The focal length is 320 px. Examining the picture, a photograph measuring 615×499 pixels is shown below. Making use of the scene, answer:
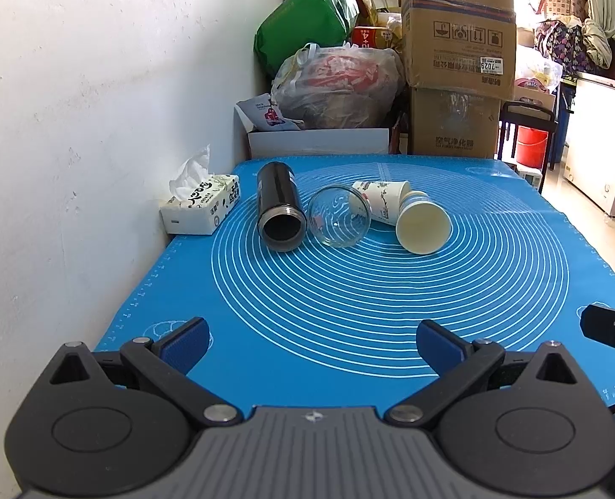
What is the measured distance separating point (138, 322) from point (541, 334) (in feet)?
1.451

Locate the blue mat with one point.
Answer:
(505, 266)

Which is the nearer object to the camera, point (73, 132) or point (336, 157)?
point (73, 132)

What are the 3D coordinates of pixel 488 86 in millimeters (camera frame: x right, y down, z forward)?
(420, -381, 577)

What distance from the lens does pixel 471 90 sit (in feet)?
1.954

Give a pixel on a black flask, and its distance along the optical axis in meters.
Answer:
(279, 211), 0.393 meters

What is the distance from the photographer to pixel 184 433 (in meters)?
0.052

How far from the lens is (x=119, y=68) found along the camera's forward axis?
0.327m

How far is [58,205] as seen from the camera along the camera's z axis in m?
0.265

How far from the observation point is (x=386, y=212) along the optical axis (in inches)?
16.87

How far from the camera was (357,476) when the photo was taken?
43 millimetres

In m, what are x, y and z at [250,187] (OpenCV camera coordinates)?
(-0.116, -0.124, 0.626)

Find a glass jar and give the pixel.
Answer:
(339, 216)

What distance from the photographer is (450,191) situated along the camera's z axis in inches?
21.79

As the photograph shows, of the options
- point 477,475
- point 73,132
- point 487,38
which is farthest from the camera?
point 487,38

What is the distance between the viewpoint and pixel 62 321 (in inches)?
10.48

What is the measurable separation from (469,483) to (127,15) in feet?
1.797

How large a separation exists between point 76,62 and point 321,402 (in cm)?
44.9

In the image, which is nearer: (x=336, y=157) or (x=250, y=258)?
(x=250, y=258)

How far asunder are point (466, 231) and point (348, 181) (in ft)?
0.870
